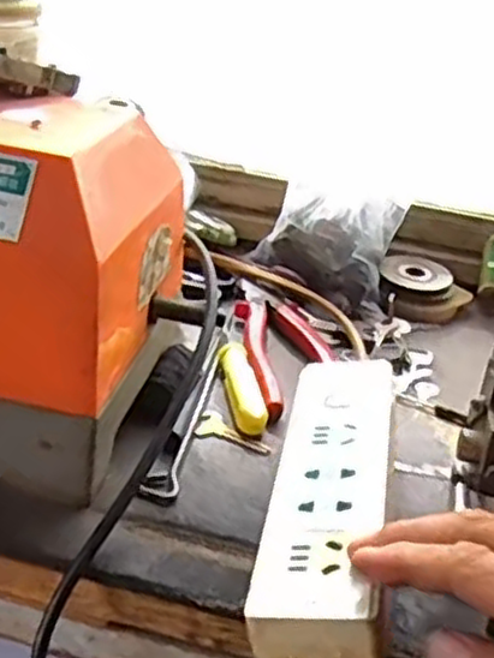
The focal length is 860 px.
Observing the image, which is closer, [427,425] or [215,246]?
[427,425]

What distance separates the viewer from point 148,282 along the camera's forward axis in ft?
1.472

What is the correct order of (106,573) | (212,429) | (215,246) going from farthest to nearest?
(215,246) → (212,429) → (106,573)

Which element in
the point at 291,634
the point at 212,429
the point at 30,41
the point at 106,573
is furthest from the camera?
the point at 30,41

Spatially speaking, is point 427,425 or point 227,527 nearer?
point 227,527

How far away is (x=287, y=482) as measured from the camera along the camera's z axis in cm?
41.2

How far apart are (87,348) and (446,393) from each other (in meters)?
0.272

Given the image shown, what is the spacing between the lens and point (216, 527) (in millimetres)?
416

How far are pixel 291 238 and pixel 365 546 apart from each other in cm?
33.6

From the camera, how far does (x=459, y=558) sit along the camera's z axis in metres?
0.304

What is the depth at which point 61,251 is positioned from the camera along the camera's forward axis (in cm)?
36.4

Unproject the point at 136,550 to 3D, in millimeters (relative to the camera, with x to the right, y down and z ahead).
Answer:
(-50, 101, 398)

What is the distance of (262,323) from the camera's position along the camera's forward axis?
1.916 ft

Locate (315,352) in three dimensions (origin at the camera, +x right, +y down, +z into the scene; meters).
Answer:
(0.045, 0.015, 0.562)

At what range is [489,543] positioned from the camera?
0.314m

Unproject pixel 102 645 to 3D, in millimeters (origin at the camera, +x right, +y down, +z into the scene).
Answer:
(-68, 148, 412)

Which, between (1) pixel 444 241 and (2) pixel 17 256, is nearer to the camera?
(2) pixel 17 256

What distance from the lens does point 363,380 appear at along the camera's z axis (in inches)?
18.94

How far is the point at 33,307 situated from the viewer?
1.233 feet

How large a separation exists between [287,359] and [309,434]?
140 mm

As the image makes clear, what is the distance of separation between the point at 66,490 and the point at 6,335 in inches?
3.28

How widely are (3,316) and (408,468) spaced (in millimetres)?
238

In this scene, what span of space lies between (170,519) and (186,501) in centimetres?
1.4
